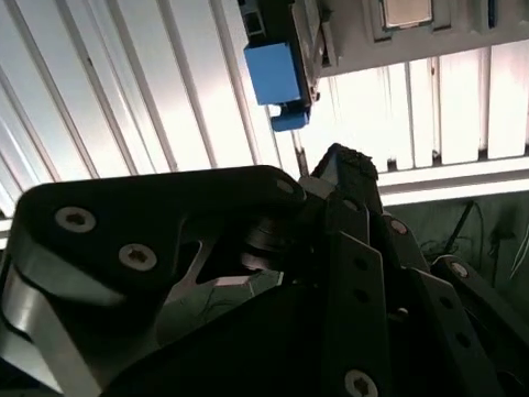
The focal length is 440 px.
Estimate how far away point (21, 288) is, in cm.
7.2
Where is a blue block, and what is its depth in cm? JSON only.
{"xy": [271, 67], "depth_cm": 19.3}
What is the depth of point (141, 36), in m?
0.35
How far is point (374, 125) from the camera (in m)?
0.38
